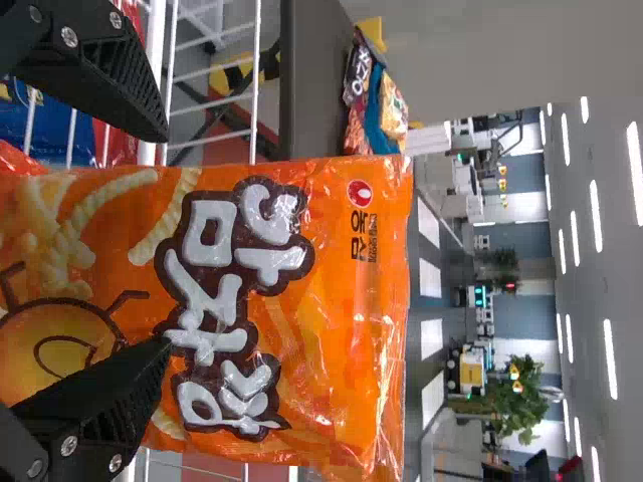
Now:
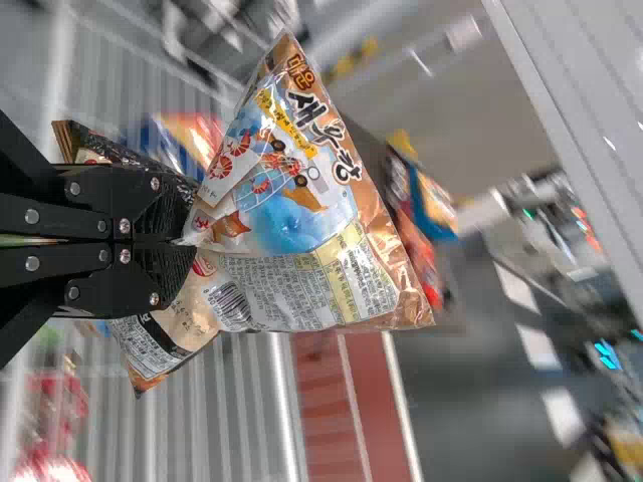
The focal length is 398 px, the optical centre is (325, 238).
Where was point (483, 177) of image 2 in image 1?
[443, 102]
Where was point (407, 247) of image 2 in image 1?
[350, 153]
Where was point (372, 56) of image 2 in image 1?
out of view
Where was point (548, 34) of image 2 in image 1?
out of view
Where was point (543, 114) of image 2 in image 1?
out of view
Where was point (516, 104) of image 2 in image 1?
[508, 27]
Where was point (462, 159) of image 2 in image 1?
[430, 74]
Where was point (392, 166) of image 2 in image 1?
[356, 52]
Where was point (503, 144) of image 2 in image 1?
[477, 70]
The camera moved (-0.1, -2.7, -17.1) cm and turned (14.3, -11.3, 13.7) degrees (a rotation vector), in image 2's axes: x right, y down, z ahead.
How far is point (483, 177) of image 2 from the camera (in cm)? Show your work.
Same point in image 1: (443, 102)
Lens distortion: small
Without the rotation = (443, 102) rotated by (-14.3, 11.3, -13.7) degrees = (498, 167)
Shift in x = 498 − 483 = 15 px
Pixels from centre = 498 − 325 = 173 px
Depth = (focal length × move right − pixels from centre × move ahead) ÷ shift = (398 × (-0.1) − 173 × (-17.1)) ÷ 15 = (-39.8 − (-2958.3)) ÷ 15 = 2918.5 ÷ 15 = 194.6 cm
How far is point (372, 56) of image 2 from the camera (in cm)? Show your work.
Same point in image 1: out of view, so can't triangulate
Depth ≈ 196.4 cm
